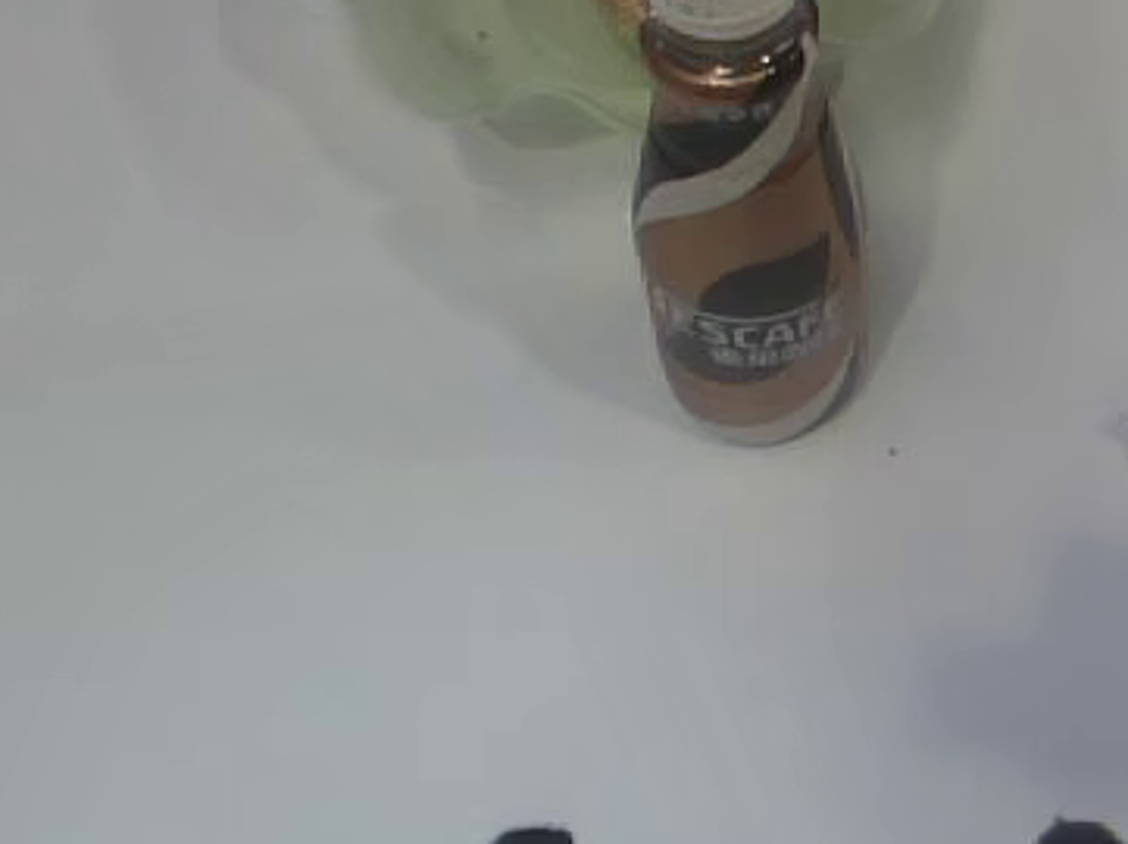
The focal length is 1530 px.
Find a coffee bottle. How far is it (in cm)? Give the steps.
Location: (751, 236)
Endpoints: (645, 151), (845, 151)
Size in pixels = 845 - 645 = 200 px
Real size ≈ 4.6 cm
Distance = focal length * real size / size in pixels = 1530 * 4.6 / 200 = 35.2 cm
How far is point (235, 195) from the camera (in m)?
0.47
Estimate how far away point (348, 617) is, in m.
0.41
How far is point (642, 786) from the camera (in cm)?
38.7
